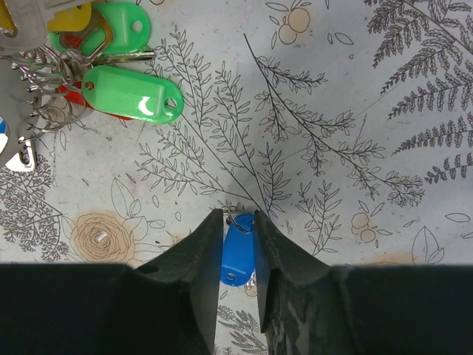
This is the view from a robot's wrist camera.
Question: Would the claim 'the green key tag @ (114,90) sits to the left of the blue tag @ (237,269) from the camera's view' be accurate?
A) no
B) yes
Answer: B) yes

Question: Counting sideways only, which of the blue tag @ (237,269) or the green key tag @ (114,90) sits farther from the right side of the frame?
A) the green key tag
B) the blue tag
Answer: A) the green key tag

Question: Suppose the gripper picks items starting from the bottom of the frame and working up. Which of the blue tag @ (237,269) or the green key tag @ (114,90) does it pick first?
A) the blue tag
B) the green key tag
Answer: A) the blue tag

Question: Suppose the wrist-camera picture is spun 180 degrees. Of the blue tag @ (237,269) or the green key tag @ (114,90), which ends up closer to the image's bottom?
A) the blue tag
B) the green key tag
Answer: B) the green key tag

